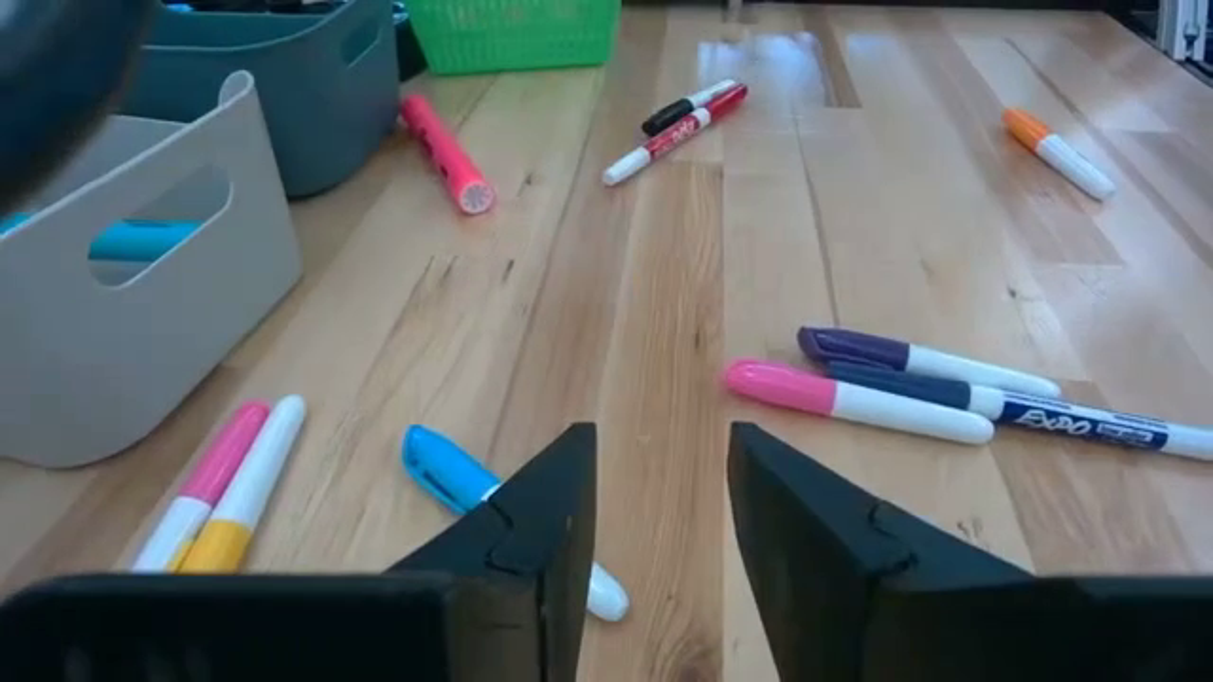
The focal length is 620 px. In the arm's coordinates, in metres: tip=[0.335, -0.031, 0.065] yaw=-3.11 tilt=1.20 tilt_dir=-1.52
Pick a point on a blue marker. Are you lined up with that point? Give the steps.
Blue marker: pixel (446, 466)
Spot straight below the gripper: (663, 641)
Offset right in the image ≈ -0.063 m
Offset up in the image ≈ 0.046 m
Image right, in the arm's axes = (cos(yaw), sin(yaw)) = (cos(-3.11), sin(-3.11)) = (-1.000, -0.032)
Image up, in the arm's axes = (-sin(yaw), cos(yaw)) = (0.032, -1.000)
Move = offset right * image right + offset up * image up = -0.063 * (-1.000, -0.032) + 0.046 * (0.032, -1.000) = (0.064, -0.044) m
Goal = tip + move = (0.335, -0.031) + (0.064, -0.044) = (0.399, -0.075) m
Distance to move = sqrt(0.064^2 + (-0.044)^2) = 0.078 m
Lined up (within 0.02 m)? 0.078 >= 0.02, so no
